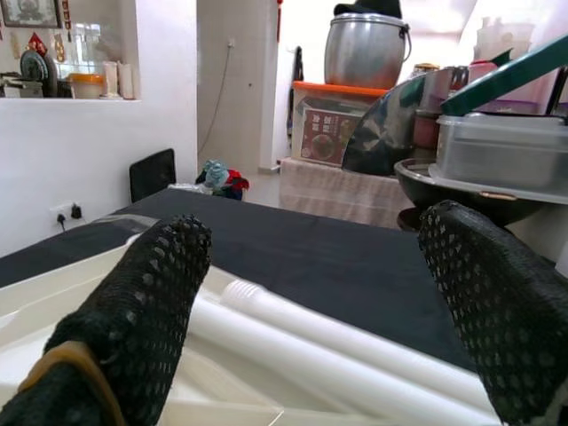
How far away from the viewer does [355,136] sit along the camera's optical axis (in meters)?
1.084

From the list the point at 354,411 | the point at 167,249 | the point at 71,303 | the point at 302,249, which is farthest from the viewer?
the point at 302,249

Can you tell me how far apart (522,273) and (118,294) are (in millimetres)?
73

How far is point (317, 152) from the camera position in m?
1.163

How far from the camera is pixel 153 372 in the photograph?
67 millimetres

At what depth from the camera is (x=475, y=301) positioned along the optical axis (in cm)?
7.6

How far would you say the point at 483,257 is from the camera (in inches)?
2.91

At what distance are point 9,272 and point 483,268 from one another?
19.91 inches

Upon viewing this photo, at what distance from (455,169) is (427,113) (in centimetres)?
36.1

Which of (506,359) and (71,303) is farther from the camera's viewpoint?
(71,303)

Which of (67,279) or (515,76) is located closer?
(67,279)

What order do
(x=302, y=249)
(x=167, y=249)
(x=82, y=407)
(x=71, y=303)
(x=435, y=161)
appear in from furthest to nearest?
(x=435, y=161) → (x=302, y=249) → (x=71, y=303) → (x=167, y=249) → (x=82, y=407)

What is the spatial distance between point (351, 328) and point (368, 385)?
68mm

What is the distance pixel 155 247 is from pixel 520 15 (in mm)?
1330

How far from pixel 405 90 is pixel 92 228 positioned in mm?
886

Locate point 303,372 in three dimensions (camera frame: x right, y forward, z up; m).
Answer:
(0.014, 0.258, -0.116)

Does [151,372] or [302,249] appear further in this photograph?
[302,249]

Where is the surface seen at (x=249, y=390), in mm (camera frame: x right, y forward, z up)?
(-26, 269, -134)

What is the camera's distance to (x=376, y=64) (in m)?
1.081

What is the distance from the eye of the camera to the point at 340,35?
3.619ft

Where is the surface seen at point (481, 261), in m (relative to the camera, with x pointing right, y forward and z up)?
(0.041, 0.074, -0.010)

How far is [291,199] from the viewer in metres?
1.206

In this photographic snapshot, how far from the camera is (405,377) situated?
0.255 metres
